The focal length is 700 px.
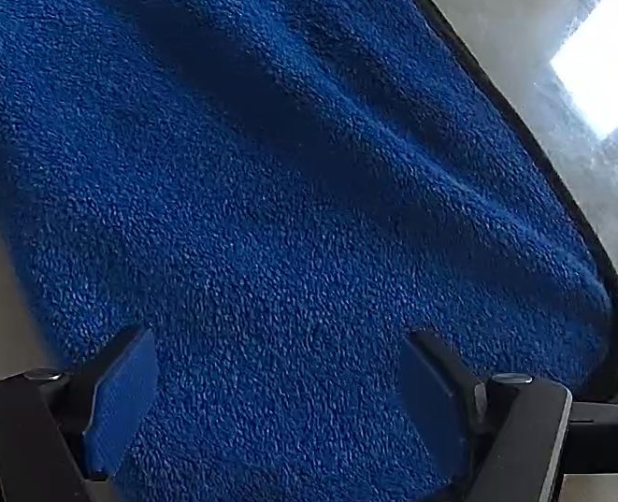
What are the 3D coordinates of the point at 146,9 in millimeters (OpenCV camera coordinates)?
(-51, -75, 206)

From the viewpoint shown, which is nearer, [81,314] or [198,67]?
[81,314]

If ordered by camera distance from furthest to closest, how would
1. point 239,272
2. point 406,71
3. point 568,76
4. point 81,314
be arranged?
point 568,76, point 406,71, point 239,272, point 81,314

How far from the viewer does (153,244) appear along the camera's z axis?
17.5 centimetres

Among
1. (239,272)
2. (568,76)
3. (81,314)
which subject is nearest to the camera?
(81,314)

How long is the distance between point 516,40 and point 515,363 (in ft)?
0.509

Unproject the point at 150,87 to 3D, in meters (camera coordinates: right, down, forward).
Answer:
(-0.046, -0.047, 0.197)

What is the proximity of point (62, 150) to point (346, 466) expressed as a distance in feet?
0.359

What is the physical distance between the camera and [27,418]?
0.292ft

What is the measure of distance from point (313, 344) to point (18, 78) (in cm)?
10.9

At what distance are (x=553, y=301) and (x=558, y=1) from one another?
178 millimetres

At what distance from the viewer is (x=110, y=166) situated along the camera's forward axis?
0.594 feet

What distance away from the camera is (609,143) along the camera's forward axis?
0.281 m

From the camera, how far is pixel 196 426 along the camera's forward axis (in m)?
0.164

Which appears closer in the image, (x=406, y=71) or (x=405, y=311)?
(x=405, y=311)

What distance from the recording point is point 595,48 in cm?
31.1

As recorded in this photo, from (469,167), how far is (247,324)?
0.316 feet

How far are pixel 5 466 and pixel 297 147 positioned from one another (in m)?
0.146

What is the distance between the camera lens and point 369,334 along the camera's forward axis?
0.190m

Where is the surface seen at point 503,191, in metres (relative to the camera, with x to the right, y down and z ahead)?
(0.065, -0.019, 0.230)

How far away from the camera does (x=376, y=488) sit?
0.564 feet

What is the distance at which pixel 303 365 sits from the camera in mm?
180
